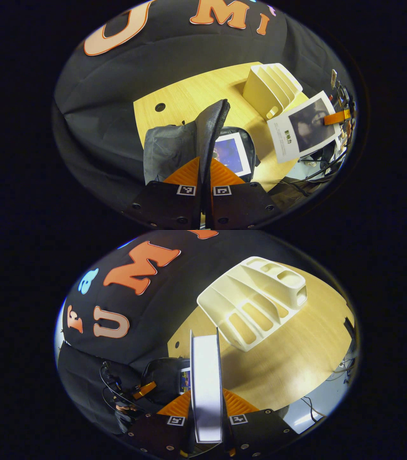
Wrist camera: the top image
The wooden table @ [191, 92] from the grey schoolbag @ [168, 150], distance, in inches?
Around 13.8 inches.

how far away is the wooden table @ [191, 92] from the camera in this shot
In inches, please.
20.9 inches, roughly.

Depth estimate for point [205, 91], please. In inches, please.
Somewhere near 21.0 inches.

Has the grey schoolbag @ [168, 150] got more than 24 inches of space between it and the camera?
nope

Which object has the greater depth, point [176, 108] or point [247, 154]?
I think point [176, 108].

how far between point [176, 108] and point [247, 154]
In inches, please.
That's roughly 15.1 inches.

